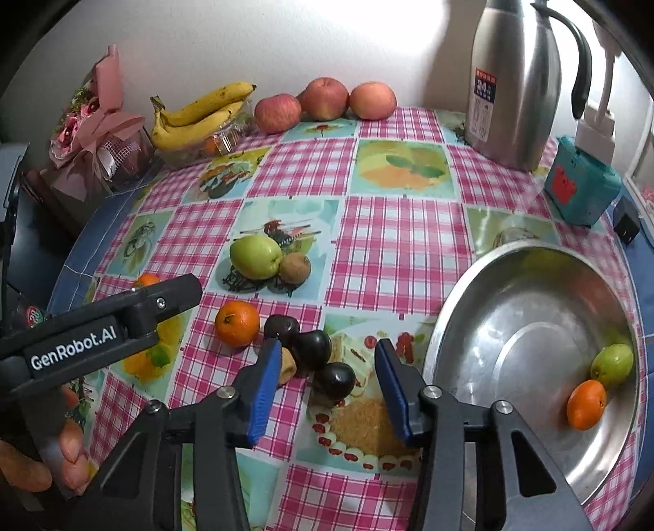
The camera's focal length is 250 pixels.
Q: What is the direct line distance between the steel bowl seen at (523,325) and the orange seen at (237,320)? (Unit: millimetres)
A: approx. 227 mm
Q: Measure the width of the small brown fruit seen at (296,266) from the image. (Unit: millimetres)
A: approx. 25 mm
